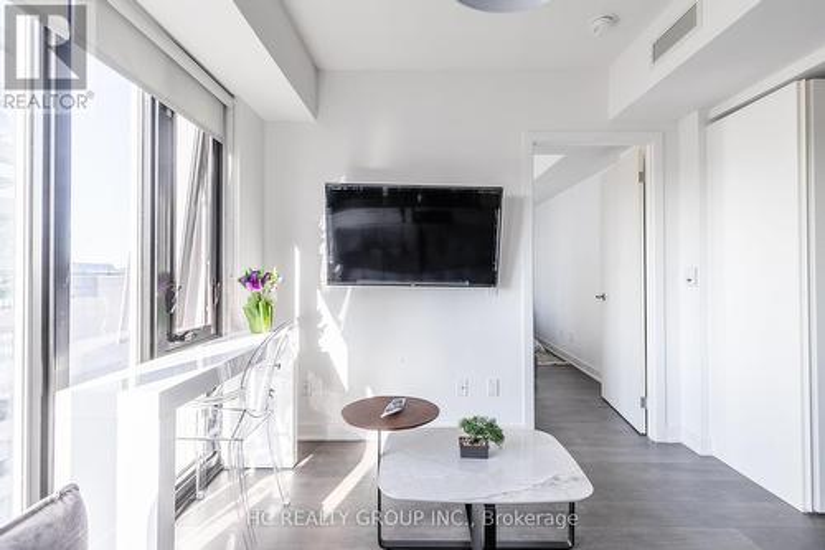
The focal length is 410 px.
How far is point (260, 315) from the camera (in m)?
2.549
